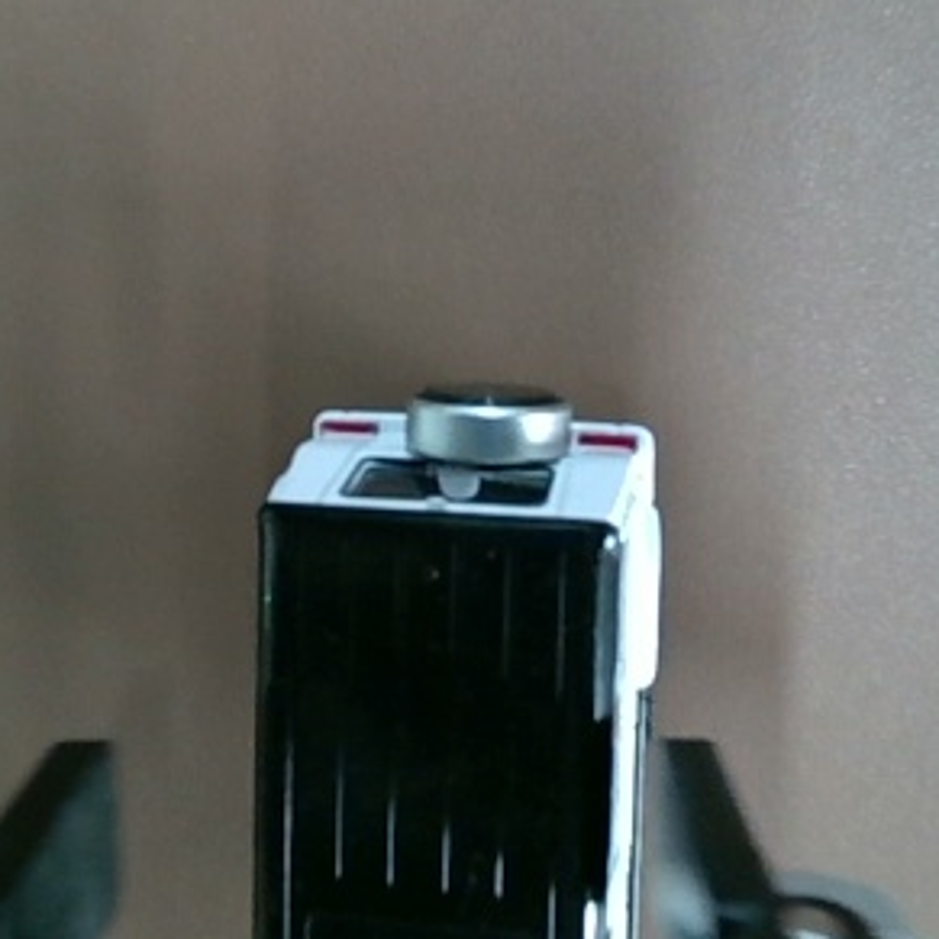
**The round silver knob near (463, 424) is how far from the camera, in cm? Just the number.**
15.1

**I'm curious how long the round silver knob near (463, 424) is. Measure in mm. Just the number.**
20

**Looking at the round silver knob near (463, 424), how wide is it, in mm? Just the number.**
10

